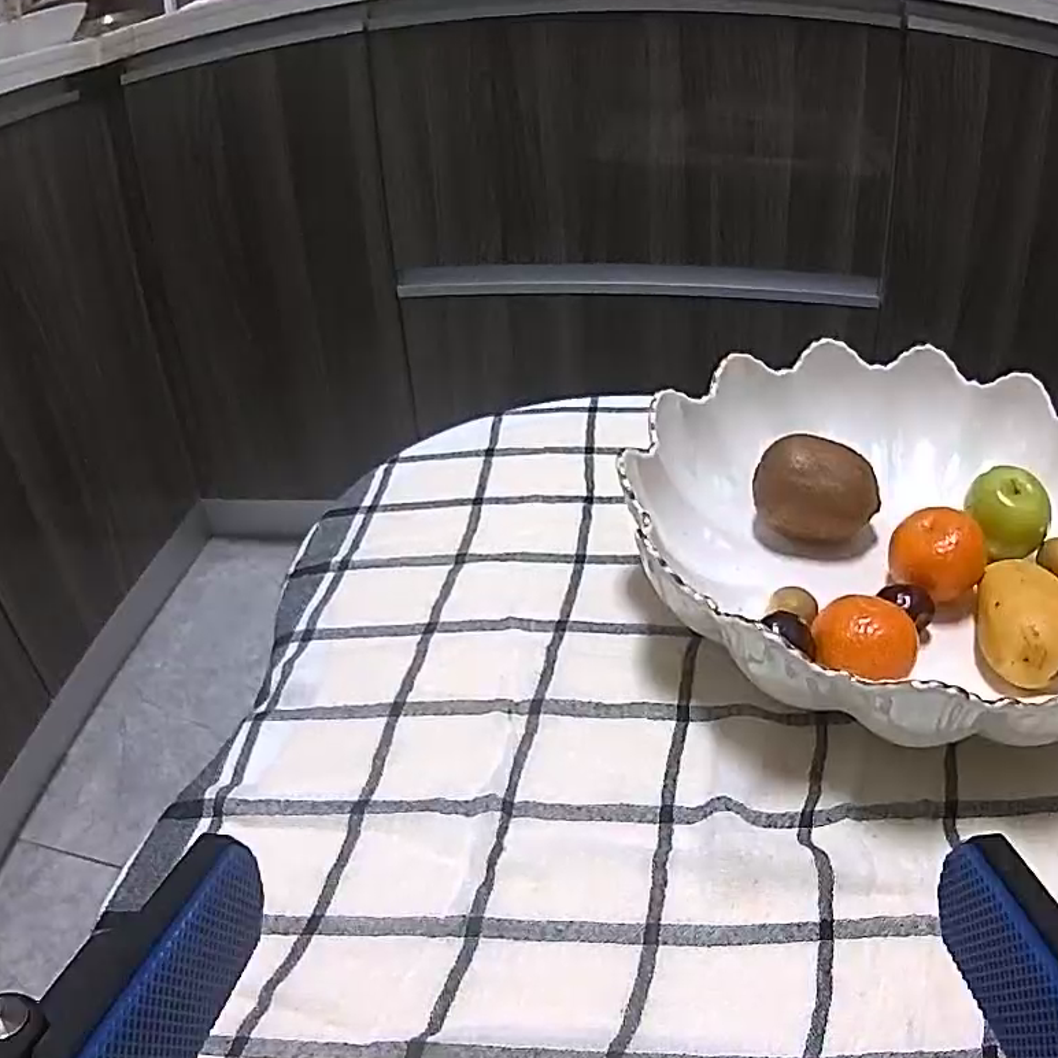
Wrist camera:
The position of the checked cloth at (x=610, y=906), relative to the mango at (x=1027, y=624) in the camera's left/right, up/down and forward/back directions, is 17.6cm left, 9.6cm down and 4.6cm back.
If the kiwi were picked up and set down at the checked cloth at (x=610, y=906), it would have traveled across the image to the left.
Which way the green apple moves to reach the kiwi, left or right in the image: left.
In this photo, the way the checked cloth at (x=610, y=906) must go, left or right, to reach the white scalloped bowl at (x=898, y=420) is right.
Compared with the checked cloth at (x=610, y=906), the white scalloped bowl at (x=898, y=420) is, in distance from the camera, farther.
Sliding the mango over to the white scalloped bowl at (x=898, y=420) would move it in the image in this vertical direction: up.
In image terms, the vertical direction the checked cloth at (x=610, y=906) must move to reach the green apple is up.
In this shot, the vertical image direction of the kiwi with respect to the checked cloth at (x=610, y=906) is up.
